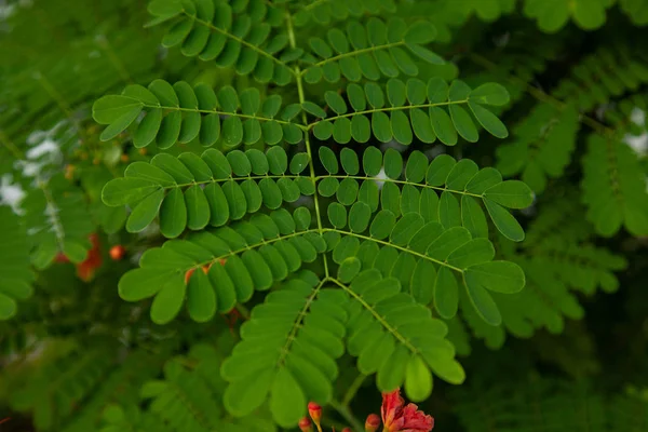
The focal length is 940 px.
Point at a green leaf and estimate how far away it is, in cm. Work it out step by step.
Position in the image: (496, 277)
Edges: (463, 273), (524, 279)
Apparent size = sqrt((524 - 463)^2 + (279 - 273)^2) = 61 px
Physical size: about 1.8 cm
Depth = focal length * physical size / apparent size = 940 * 1.8 / 61 = 27.7 cm
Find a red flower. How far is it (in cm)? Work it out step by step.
Position in the image: (90, 260)
Edges: (84, 281), (97, 235)
Apparent size = sqrt((97 - 84)^2 + (281 - 235)^2) = 48 px
Physical size: about 2.3 cm
Depth = focal length * physical size / apparent size = 940 * 2.3 / 48 = 45.0 cm
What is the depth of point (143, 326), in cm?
43.9
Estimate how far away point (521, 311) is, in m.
0.40
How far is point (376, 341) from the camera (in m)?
0.27
